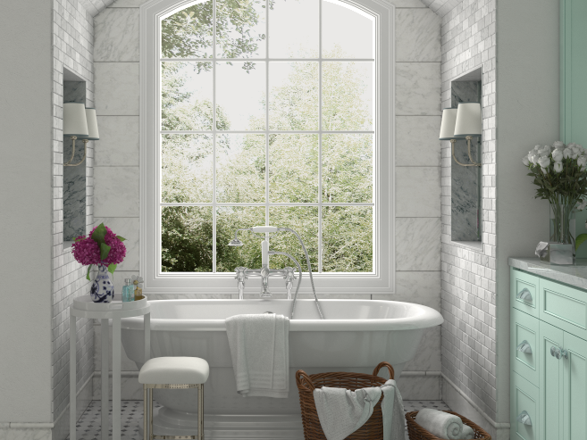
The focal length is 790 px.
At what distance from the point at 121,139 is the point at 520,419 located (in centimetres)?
318

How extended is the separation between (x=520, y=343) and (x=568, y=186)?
0.89m

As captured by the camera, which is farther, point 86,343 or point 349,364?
point 86,343

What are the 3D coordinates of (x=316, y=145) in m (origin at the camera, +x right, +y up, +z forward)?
(0.31, 1.02, 10.78)

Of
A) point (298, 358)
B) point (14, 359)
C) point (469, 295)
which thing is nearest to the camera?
point (14, 359)

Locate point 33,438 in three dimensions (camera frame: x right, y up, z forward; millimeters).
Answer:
(-1464, -1232, 4433)

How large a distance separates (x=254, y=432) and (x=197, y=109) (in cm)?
658

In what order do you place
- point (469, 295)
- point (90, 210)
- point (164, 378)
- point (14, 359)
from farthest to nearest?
1. point (90, 210)
2. point (469, 295)
3. point (14, 359)
4. point (164, 378)

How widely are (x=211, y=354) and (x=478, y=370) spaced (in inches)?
63.7

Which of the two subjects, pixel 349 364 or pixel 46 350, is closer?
pixel 46 350

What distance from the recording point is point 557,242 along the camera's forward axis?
4294 mm

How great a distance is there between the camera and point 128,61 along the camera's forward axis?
5552mm

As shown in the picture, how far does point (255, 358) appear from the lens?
4.56 metres

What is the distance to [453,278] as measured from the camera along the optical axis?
545cm

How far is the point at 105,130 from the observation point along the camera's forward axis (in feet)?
18.3

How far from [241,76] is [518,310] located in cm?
697

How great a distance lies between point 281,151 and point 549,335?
23.2 feet

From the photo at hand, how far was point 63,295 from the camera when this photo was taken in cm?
467

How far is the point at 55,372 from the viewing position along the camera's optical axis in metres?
4.48

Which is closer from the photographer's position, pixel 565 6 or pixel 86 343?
pixel 565 6

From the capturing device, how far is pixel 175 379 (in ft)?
13.4

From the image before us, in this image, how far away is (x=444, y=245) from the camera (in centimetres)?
567

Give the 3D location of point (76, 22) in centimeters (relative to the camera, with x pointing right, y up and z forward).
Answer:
(-139, 126, 494)
